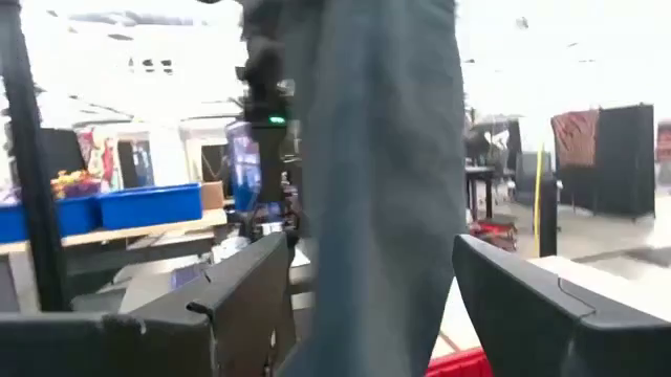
<question>Depth estimate for the spot at (x=534, y=284), please.</question>
<answer>About 0.070 m</answer>
<question>Next, the distance between the spot at (x=534, y=284) and the spot at (x=139, y=341).</question>
<answer>About 0.072 m</answer>
<question>Camera-to-spot at (x=587, y=302) range?</question>
<answer>About 0.063 m</answer>
<question>how about the spot at (x=514, y=298), is it farther than 0.04 m from the camera</question>
<answer>Yes</answer>
